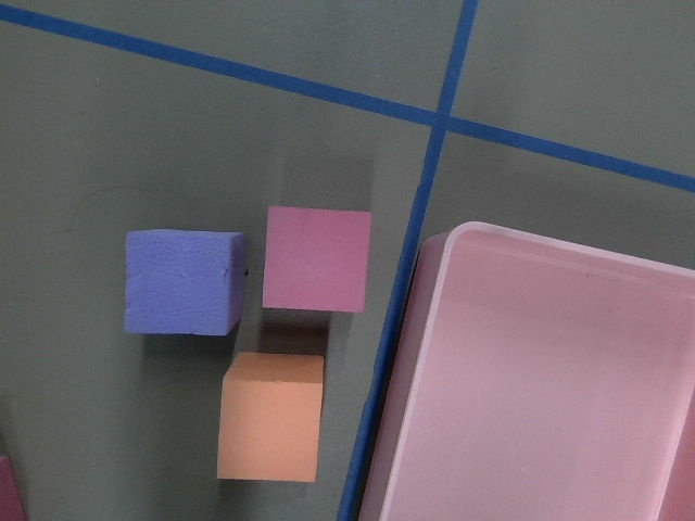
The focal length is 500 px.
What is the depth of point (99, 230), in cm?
34.0
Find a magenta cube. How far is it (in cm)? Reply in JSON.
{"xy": [316, 258], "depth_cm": 29.2}
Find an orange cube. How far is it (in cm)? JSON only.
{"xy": [272, 416], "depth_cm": 29.8}
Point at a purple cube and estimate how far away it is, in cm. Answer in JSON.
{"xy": [184, 281], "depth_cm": 28.8}
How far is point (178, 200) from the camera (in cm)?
34.2
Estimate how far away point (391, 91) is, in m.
0.34
